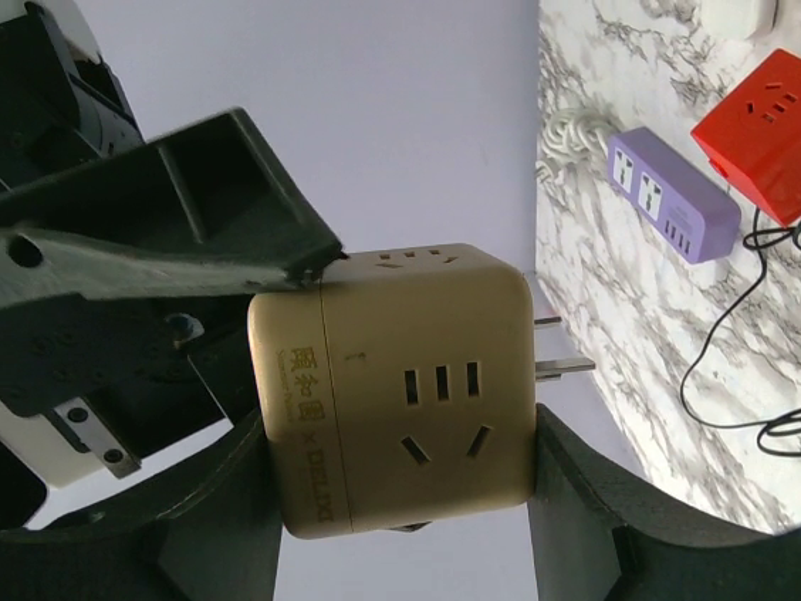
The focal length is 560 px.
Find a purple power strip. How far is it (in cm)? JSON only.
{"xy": [698, 219], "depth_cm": 42.9}
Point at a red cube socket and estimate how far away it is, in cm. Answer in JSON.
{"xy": [777, 138], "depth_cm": 28.1}
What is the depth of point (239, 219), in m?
0.129
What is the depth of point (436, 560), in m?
0.747
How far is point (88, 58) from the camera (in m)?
0.251
